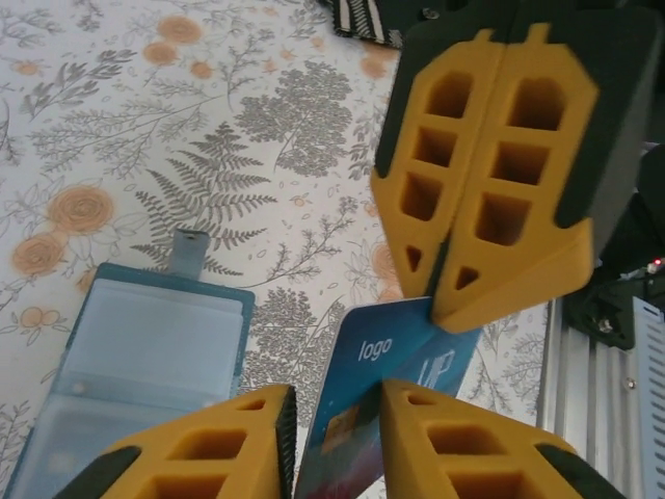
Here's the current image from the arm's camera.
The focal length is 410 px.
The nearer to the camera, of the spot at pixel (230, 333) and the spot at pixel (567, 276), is the spot at pixel (567, 276).
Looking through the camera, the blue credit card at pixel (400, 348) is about 9.2 centimeters away.
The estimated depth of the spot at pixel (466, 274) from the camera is 9.3 centimeters.
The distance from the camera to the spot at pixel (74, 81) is 33.2 centimeters.
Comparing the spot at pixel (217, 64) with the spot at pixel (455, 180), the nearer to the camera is the spot at pixel (455, 180).
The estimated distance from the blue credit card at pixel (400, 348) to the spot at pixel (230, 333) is 19.7 centimeters.
